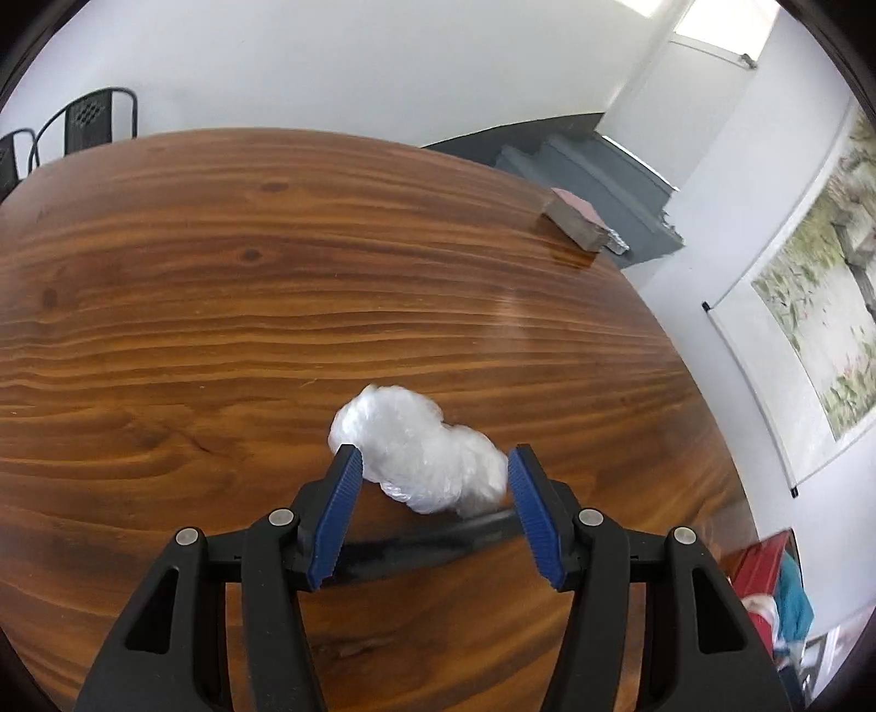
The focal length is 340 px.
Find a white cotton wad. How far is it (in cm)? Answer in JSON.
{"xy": [433, 465], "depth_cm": 12.6}
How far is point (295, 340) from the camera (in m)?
0.177
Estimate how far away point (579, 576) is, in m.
0.060
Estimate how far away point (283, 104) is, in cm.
106.3
